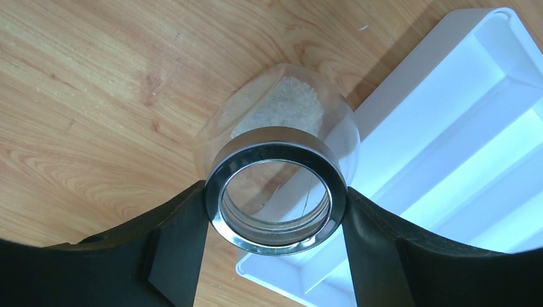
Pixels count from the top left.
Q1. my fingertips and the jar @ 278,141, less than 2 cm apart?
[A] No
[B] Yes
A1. A

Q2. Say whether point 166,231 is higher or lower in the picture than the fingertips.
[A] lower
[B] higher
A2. A

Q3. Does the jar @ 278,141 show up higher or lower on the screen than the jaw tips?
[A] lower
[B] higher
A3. B

